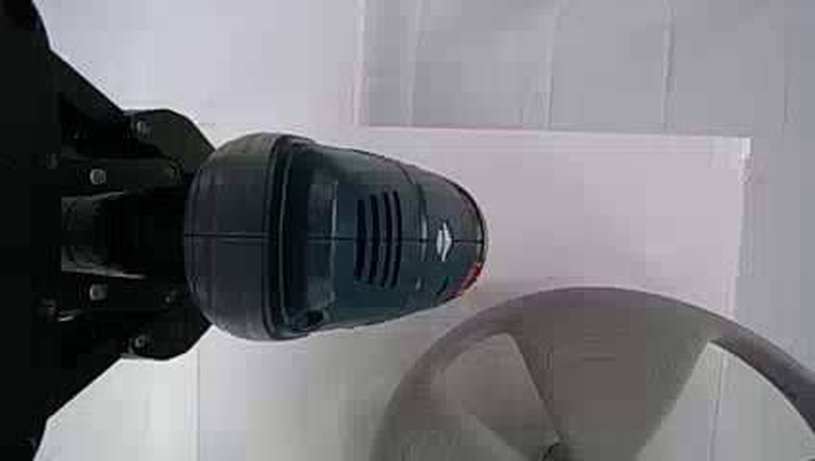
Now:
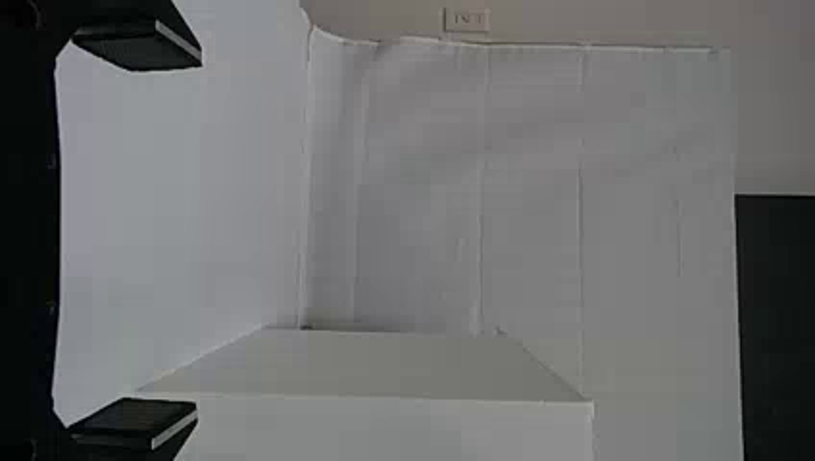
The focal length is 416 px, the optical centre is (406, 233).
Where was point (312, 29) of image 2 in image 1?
out of view
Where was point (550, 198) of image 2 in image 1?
[634, 54]
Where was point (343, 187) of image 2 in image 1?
[399, 40]
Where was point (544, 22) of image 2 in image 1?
out of view
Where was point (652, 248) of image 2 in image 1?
[751, 113]
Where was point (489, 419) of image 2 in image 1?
[614, 156]
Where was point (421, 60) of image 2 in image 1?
out of view
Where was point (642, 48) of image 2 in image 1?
out of view
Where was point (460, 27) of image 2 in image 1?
out of view
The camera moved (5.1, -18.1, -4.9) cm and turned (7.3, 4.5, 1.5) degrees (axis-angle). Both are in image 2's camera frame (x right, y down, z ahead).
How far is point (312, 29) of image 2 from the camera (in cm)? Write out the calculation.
Same point in image 1: out of view, so can't triangulate
Depth by eye ≈ 95.1 cm
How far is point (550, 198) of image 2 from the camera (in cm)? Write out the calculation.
Same point in image 1: (634, 54)
Lens distortion: small
Corrected for the turn = (634, 54) rotated by (-7.3, -4.5, -1.5) degrees = (581, 114)
Parallax in y = 114 − 198 = -84 px
Pixels from centre = 114 − 233 = -119 px
Depth = (focal length × move down − pixels from centre × move ahead) / parallax = (416 × (-18.1) − (-119) × (-4.9)) / (-84) = (-7529.6 − 583.1) / (-84) = -8112.7 / (-84) = 96.6 cm
